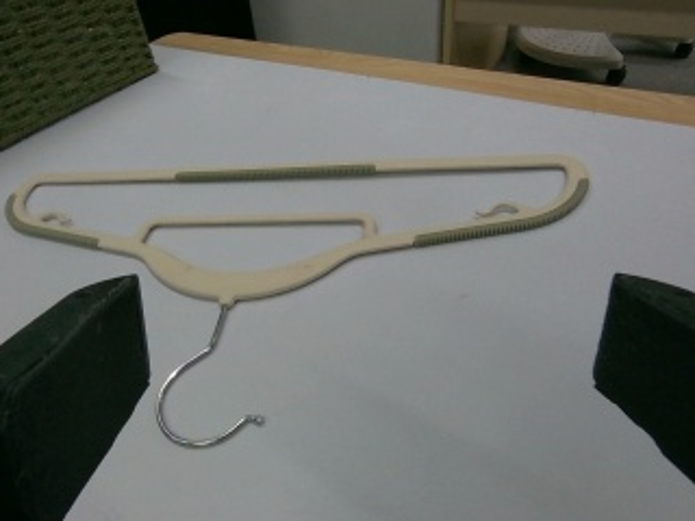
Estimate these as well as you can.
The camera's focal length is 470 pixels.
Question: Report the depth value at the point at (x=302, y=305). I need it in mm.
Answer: 250mm.

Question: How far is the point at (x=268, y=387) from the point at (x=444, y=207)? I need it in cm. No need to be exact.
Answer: 16cm.

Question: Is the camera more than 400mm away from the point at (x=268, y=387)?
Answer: No.

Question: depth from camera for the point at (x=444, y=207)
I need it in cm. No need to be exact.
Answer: 30cm.

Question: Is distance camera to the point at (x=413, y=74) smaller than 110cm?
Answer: Yes.

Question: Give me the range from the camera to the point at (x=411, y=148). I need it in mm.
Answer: 352mm.

